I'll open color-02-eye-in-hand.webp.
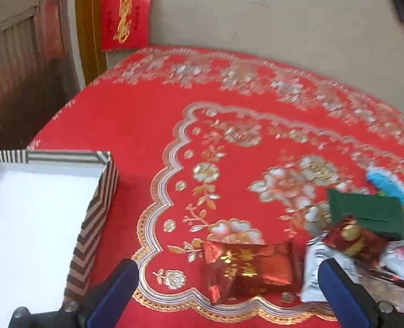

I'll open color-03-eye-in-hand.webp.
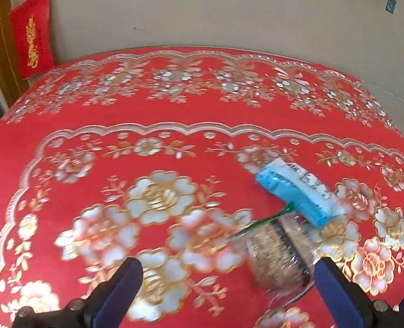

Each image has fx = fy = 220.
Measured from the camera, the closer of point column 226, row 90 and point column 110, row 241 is point column 110, row 241.
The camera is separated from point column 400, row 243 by 5.8 inches.
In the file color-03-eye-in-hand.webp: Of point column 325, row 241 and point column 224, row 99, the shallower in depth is point column 325, row 241.
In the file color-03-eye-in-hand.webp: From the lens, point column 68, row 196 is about 7.2 inches away.
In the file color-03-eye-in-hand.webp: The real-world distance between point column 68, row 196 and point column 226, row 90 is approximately 10.0 inches.
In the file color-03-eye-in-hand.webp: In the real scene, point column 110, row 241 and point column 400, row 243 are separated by 11.6 inches, point to point.
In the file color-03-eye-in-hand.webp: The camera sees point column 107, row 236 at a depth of 6.2 inches.
